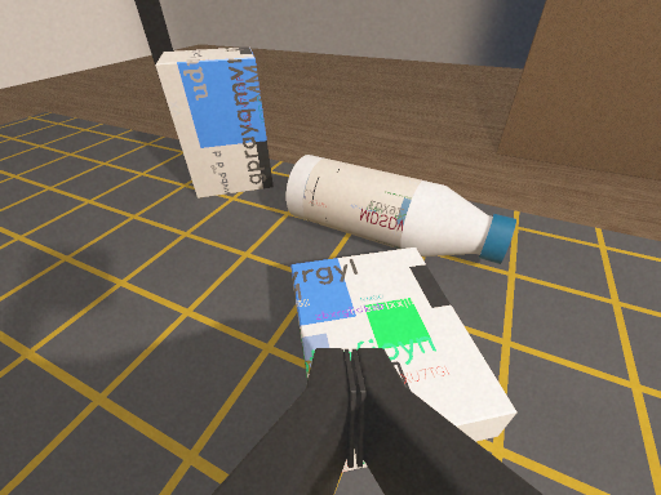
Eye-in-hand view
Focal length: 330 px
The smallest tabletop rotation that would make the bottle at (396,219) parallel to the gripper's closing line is 29 degrees.
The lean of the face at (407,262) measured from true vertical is 90 degrees.
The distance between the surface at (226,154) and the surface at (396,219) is 16.2 cm.
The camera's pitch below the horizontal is 40 degrees.
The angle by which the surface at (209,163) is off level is 90 degrees.
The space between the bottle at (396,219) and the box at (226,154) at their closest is 5.0 cm.
